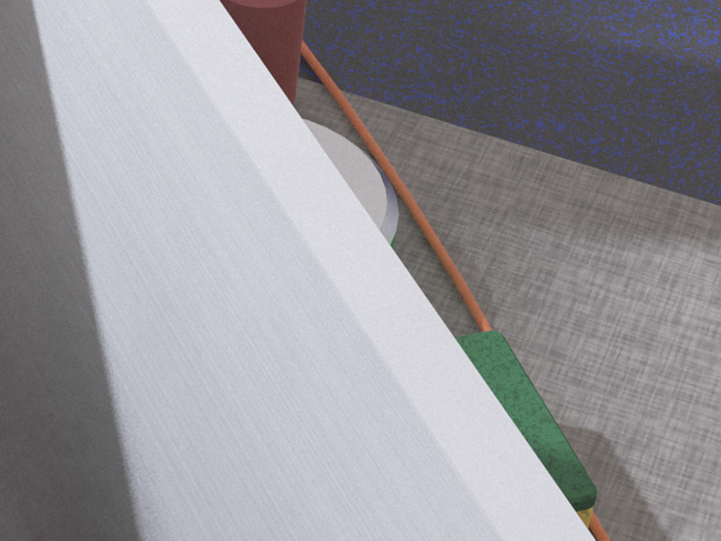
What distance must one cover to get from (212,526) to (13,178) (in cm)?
12.3

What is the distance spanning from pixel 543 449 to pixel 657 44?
24.7 cm

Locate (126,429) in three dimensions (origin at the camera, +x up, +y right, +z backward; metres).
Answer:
(-0.036, -0.053, -0.537)

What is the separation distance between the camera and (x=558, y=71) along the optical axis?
0.83 m

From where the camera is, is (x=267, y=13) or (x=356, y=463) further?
(x=267, y=13)

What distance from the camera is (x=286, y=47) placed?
77.4 cm

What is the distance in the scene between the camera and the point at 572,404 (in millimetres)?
706

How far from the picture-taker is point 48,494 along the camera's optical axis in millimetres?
613

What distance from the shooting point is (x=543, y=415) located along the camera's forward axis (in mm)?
657

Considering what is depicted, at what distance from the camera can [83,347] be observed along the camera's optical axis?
554 millimetres

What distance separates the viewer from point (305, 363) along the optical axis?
0.43 m

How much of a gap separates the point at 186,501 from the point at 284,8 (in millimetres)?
286

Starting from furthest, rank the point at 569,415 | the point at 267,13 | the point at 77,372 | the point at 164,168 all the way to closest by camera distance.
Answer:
the point at 267,13 > the point at 569,415 > the point at 77,372 > the point at 164,168

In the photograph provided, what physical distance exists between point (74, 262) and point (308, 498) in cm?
12.6

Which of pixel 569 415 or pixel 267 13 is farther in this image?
pixel 267 13

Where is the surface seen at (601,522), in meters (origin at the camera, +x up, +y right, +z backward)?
(-0.071, 0.068, -0.672)

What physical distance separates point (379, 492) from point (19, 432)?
23.7 cm

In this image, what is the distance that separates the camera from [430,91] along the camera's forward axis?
0.81 metres

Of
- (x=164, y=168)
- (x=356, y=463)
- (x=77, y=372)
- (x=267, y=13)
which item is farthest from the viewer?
(x=267, y=13)

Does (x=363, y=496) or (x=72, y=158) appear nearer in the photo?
(x=363, y=496)

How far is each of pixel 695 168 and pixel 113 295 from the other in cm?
32.4

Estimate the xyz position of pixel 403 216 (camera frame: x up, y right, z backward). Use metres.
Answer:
(0.017, 0.014, -0.762)

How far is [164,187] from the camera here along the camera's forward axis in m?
0.48
